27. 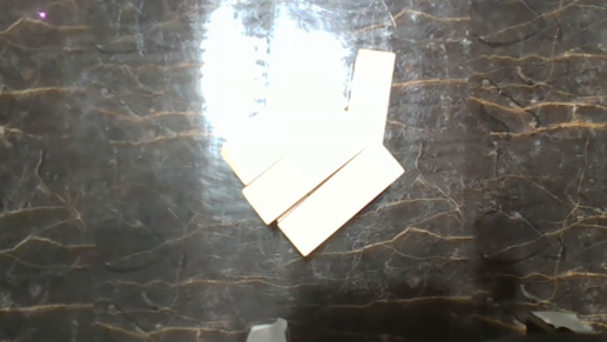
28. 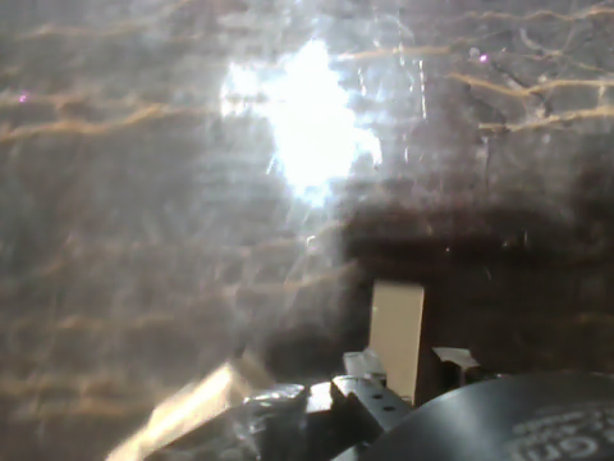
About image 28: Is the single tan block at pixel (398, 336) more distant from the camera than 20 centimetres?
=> yes
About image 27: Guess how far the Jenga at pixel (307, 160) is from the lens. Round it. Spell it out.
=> thirty-five centimetres
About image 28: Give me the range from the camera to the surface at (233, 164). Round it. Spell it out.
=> twenty-eight centimetres
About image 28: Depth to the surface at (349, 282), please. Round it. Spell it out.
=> twenty-nine centimetres
